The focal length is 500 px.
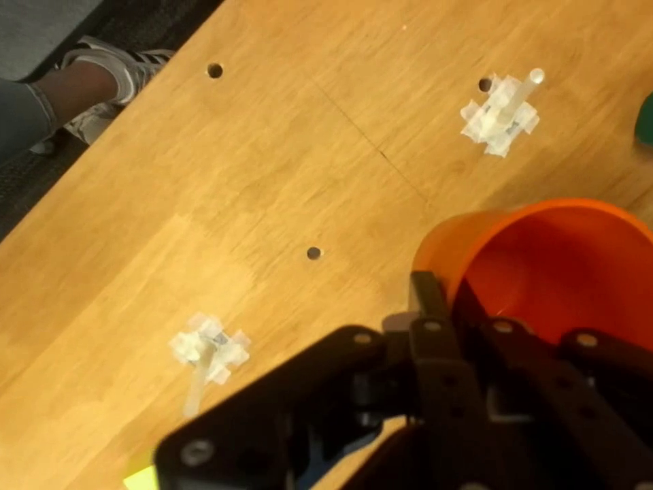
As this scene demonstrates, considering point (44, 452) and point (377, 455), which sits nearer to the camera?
point (377, 455)

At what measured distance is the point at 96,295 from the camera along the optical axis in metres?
0.344

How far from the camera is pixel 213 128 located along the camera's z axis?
32.7 cm

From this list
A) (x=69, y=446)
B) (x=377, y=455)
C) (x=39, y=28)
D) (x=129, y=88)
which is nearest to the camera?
(x=377, y=455)

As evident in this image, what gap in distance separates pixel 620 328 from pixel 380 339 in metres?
0.113

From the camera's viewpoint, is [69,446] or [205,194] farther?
[69,446]

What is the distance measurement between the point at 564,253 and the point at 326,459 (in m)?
0.139

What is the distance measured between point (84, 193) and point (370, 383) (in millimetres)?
279

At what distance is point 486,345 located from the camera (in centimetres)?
12.1

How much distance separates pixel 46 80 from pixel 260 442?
0.821 meters

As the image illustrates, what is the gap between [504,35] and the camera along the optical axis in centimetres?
32.1

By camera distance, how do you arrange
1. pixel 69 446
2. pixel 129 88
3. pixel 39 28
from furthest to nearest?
pixel 129 88, pixel 69 446, pixel 39 28

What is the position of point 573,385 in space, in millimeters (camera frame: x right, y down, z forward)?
(48, 27, 95)

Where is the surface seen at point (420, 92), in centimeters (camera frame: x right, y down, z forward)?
(6.1, -10.0, 32.6)

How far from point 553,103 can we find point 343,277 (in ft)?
0.603

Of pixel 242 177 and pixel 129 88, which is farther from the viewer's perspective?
pixel 129 88

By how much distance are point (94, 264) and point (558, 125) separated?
325 mm

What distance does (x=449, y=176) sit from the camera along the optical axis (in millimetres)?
336

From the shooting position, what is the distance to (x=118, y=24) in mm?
1001

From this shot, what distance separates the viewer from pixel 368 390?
119mm

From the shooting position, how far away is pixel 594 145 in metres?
0.335

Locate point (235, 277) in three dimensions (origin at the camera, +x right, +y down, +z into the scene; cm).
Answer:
(-6.3, 2.2, 34.5)

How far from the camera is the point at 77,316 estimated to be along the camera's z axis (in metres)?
0.346
